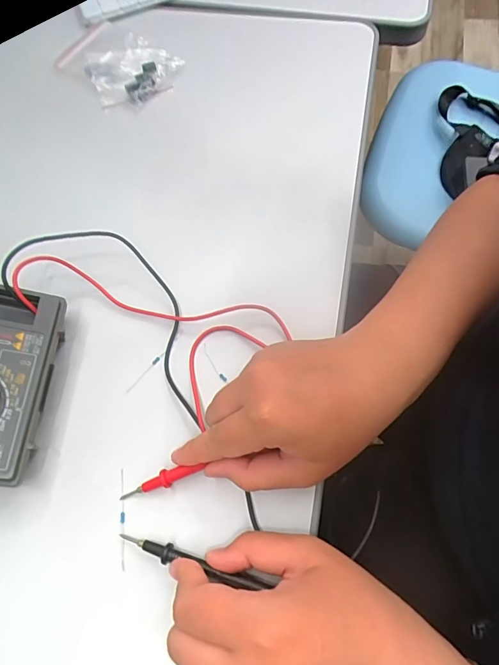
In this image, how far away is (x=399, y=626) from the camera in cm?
19.3

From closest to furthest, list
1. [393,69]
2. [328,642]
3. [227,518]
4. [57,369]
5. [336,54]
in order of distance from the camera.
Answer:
[328,642] → [227,518] → [57,369] → [336,54] → [393,69]

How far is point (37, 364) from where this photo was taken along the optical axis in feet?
0.887

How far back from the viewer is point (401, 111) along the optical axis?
2.117 ft

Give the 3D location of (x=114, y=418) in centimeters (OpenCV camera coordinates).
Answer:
(-9.1, 5.8, 28.7)

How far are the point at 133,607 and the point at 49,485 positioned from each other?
9.0 cm

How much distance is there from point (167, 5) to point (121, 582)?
500 mm

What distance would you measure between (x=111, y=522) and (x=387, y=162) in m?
0.606

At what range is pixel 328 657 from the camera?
17.9 cm

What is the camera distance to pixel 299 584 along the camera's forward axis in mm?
199

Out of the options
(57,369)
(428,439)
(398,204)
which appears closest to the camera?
(57,369)

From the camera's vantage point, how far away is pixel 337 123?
535mm

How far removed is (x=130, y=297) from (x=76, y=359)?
0.060 meters

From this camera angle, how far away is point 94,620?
258mm

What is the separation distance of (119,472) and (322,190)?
0.488m

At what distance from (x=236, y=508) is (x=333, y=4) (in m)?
0.683

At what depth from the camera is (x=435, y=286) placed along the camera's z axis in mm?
270

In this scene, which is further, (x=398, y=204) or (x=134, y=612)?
(x=398, y=204)

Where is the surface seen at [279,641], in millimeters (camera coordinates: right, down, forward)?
(12, 129, 178)

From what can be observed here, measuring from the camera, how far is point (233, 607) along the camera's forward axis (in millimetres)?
189

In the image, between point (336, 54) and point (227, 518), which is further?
point (336, 54)

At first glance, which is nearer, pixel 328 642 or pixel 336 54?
pixel 328 642

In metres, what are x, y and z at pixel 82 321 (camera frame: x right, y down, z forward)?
(-0.123, -0.008, 0.313)
